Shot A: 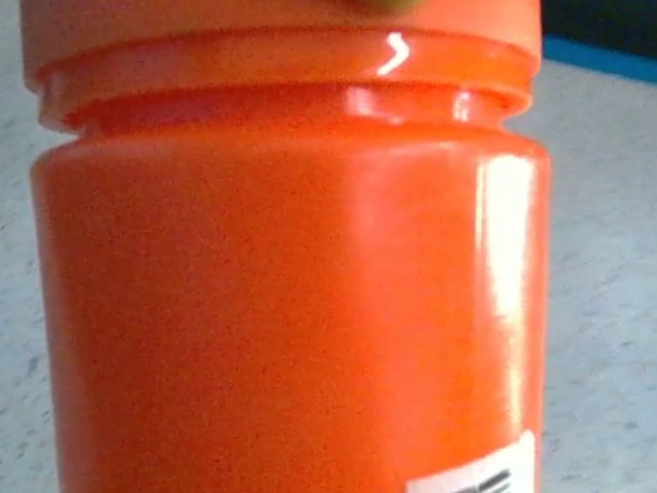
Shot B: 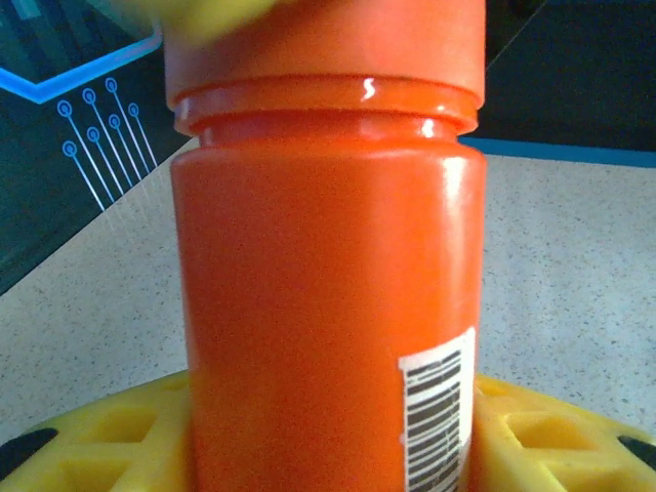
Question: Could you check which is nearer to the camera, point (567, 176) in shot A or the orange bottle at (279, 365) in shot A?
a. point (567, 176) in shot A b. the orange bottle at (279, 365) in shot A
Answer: b

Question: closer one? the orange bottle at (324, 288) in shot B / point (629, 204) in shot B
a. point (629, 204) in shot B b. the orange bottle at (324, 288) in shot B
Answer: b

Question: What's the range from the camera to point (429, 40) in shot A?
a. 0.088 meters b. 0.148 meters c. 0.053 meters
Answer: c

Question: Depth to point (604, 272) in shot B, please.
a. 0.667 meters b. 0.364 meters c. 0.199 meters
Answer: b

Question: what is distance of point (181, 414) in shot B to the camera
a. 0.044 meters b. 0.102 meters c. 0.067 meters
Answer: c

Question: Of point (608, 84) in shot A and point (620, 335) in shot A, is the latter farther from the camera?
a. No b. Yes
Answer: a

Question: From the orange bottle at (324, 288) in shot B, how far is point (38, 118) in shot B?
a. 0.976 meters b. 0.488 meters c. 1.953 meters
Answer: b

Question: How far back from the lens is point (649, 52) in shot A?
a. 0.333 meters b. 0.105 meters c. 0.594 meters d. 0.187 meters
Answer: c

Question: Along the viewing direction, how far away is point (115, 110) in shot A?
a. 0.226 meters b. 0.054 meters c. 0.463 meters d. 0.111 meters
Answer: b

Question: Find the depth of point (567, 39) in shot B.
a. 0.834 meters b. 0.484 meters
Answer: b

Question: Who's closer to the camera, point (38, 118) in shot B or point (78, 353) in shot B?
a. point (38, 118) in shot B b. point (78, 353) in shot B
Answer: b

